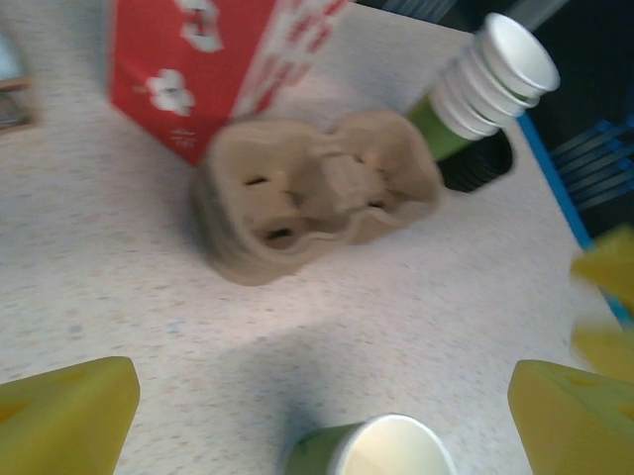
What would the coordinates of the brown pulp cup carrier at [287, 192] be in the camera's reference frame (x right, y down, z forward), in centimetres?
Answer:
-2.4, -3.6, 31.6
